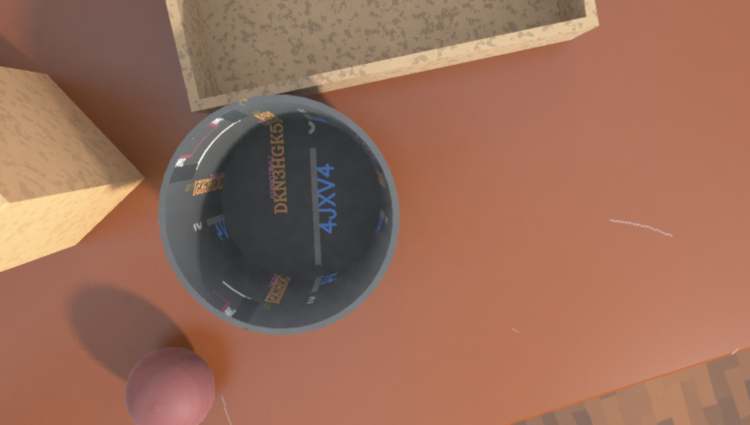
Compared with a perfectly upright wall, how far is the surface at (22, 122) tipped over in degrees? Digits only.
0
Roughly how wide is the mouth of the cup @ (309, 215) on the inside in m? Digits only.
0.086
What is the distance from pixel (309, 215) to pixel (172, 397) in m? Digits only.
0.100
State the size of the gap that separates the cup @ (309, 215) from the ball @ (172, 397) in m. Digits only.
0.043
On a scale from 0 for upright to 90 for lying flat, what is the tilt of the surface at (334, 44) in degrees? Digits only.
90
